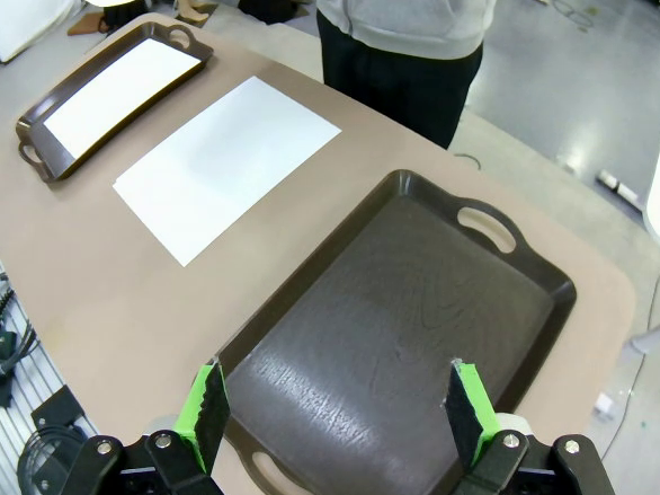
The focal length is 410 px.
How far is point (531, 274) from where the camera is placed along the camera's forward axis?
466 millimetres

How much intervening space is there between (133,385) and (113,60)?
0.693 m

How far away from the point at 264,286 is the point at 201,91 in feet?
1.298

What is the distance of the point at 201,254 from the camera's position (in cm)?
51.2

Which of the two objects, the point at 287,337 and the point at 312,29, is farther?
the point at 312,29

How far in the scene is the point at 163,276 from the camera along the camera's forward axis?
1.640ft

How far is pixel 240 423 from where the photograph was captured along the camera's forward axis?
0.408 metres

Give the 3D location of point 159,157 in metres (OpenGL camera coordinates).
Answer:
(-0.270, 0.143, -0.596)

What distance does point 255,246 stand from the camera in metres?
0.514

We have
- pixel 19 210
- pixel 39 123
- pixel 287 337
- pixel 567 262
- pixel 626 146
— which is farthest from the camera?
pixel 626 146

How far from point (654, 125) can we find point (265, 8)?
255.9cm

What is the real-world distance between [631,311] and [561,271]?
0.140 m

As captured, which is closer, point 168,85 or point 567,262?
point 567,262

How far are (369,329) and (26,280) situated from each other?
0.523m

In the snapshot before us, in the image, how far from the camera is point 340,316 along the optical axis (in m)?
0.459

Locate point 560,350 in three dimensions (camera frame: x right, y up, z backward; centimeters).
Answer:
(28.0, -12.4, -43.1)

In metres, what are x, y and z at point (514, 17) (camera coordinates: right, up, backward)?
(1.255, 1.582, -2.281)

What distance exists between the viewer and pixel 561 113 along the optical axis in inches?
72.48

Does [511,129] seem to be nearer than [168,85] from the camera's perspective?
No

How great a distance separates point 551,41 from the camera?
2164 mm

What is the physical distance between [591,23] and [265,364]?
337.9 centimetres

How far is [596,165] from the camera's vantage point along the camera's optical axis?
5.519 feet

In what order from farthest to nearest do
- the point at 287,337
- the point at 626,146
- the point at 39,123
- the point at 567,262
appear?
the point at 626,146 > the point at 39,123 > the point at 567,262 > the point at 287,337
